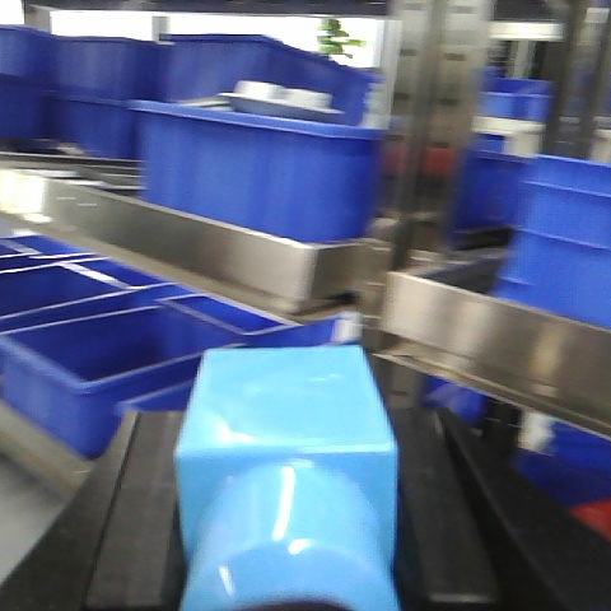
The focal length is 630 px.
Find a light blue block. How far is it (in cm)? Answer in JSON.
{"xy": [288, 448], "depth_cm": 8.9}
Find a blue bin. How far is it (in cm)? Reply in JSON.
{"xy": [271, 175], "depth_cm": 82.4}
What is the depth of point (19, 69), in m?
1.614
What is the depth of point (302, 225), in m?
0.815
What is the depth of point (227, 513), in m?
0.084
